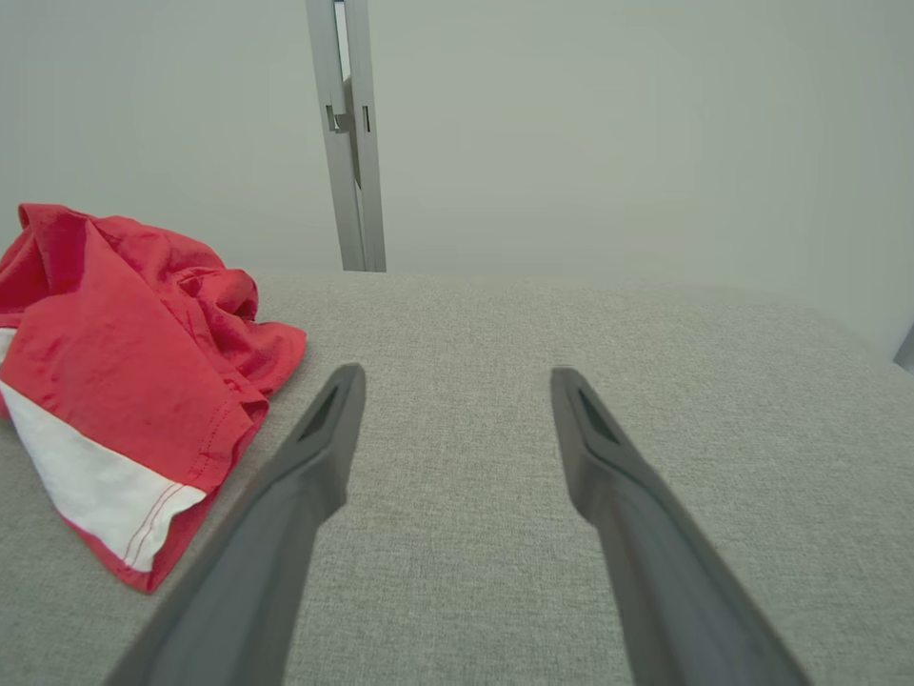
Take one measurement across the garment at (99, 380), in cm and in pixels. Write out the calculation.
Actual span: about 16.5 cm
Opposite edges: (41, 477), (187, 238)
Span in pixels = sqrt((187 - 41)^2 + (477 - 238)^2) = 280 px
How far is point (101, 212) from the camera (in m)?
0.80
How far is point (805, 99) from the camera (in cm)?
62.8
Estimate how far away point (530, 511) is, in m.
0.23
